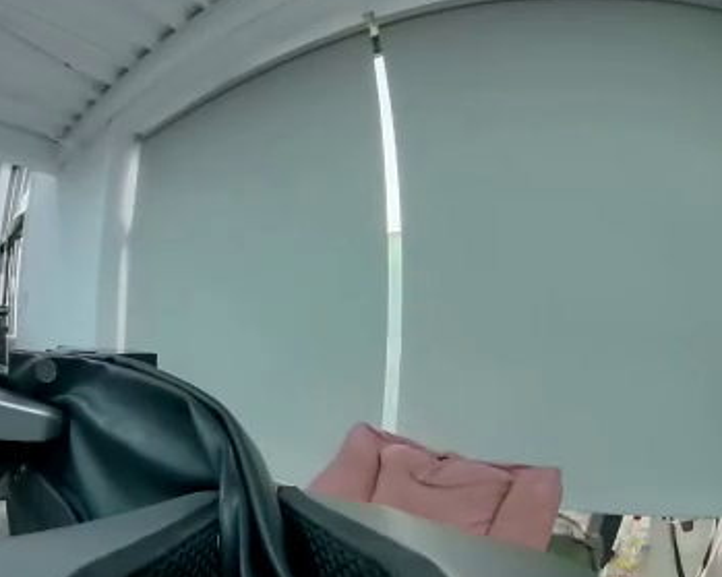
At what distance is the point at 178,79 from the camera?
5.111ft

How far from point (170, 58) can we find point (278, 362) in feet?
6.131

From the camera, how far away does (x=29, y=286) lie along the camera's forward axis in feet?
6.868

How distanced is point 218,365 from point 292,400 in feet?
1.468

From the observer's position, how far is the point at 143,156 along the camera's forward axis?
72.40 inches

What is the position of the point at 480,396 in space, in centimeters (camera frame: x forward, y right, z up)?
(101.4, 40.5, -33.7)

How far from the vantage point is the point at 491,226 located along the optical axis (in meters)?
1.083

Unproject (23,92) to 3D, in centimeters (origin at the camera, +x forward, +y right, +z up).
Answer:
(131.3, -231.7, 165.8)

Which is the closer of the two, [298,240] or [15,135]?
[298,240]

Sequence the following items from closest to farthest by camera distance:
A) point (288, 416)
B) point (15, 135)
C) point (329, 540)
1. point (329, 540)
2. point (288, 416)
3. point (15, 135)

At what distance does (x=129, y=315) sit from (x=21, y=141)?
2.109 meters

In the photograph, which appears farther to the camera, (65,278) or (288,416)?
(65,278)

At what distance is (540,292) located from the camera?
3.293 feet

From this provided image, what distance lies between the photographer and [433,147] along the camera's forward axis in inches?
46.46

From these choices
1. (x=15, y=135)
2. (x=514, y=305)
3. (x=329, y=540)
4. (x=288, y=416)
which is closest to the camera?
(x=329, y=540)

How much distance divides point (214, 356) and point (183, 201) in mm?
943

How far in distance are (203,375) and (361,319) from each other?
0.869 meters

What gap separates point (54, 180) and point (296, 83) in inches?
105.46

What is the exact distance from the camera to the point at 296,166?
136.7cm

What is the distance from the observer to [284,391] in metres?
1.238

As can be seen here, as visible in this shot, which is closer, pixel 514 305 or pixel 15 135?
pixel 514 305

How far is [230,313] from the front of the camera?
4.549 ft

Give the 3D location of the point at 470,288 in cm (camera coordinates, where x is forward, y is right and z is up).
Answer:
(107.9, 36.5, 0.4)
